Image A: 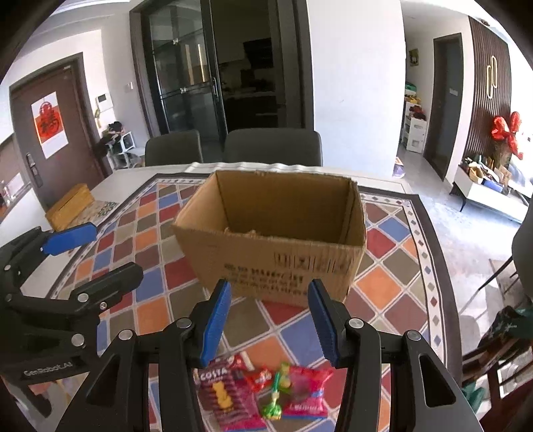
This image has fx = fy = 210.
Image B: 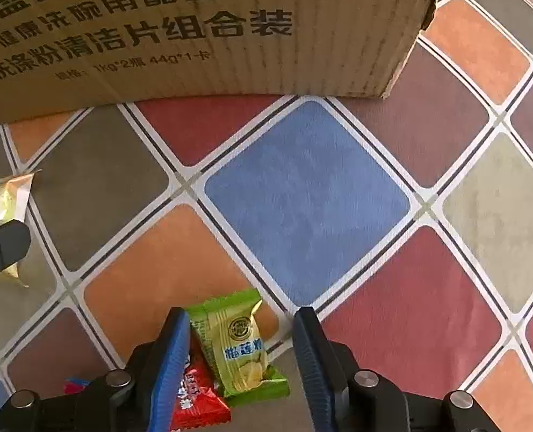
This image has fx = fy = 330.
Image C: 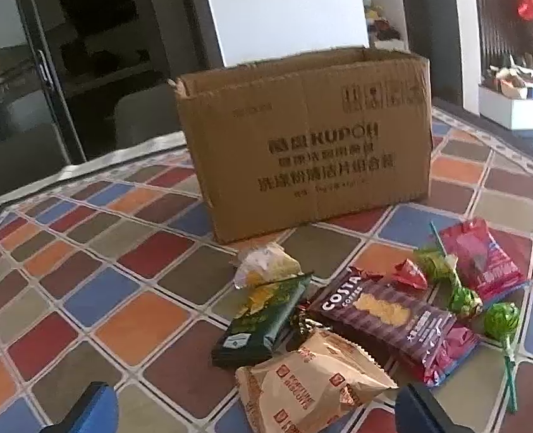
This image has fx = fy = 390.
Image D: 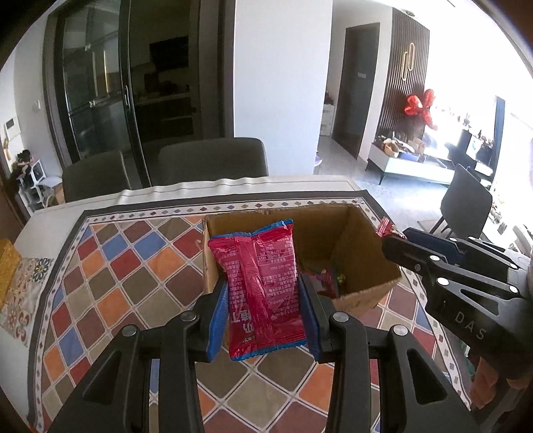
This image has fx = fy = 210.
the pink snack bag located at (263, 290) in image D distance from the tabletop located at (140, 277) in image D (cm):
35.9
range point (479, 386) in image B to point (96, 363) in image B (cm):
17.6
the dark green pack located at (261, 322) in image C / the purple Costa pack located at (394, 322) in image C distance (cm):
8.5
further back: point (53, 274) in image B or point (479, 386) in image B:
point (53, 274) in image B
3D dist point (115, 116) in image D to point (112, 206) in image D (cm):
109.8
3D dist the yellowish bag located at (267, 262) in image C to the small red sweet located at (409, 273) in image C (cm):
10.6
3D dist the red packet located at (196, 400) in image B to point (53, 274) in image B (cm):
9.2
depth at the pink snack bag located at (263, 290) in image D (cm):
11.1
